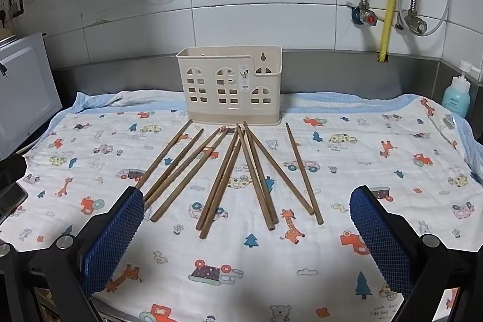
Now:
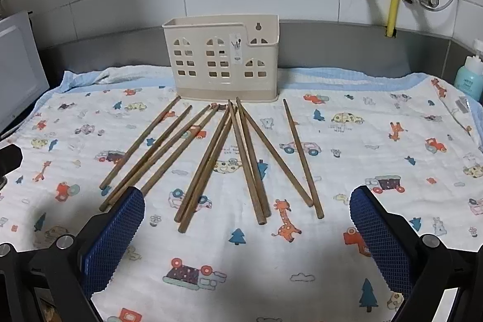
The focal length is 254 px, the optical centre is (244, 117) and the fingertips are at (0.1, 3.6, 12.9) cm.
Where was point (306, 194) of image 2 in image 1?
[308, 204]
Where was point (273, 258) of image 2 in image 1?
[281, 257]
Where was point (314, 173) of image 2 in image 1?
[314, 186]
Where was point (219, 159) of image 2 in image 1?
[232, 176]
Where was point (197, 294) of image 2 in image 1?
[219, 288]
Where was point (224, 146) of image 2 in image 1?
[235, 165]
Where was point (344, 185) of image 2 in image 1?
[341, 195]
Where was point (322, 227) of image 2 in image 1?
[322, 231]
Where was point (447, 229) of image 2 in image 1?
[432, 231]
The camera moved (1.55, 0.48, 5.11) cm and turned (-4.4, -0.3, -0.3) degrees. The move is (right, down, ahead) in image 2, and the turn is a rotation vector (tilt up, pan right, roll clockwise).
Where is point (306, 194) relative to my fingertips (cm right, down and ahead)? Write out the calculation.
Same point in image 1: (308, 204)
Lens distortion: too large to triangulate
Depth ≈ 27.1 cm
Right of the camera ≈ 7.0 cm
Down from the camera ≈ 8.7 cm
Offset = (right, down, depth) - fingertips = (7.0, 8.7, 27.1) - (0.1, 3.6, 12.9) = (6.9, 5.1, 14.2) cm
Between the fingers? no
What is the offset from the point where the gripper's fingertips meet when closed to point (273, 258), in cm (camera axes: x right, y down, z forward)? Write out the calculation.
Same point in image 1: (281, 257)
Lens distortion: too large to triangulate
Depth ≈ 21.2 cm
Right of the camera ≈ 2.7 cm
Down from the camera ≈ 13.3 cm
Offset = (right, down, depth) - fingertips = (2.7, 13.3, 21.2) - (0.1, 3.6, 12.9) = (2.6, 9.7, 8.3) cm
Between the fingers? no
